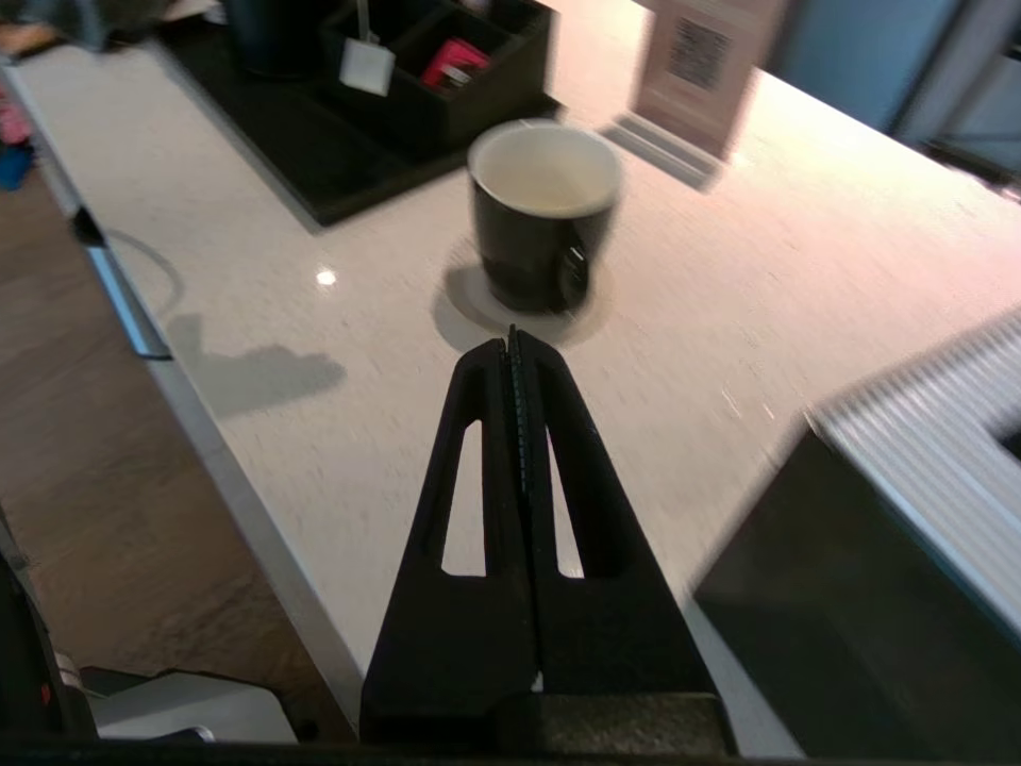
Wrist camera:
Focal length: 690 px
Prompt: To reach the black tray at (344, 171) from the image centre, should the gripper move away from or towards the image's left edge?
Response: Towards.

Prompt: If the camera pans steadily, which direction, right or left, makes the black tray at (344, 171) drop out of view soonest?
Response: Right.

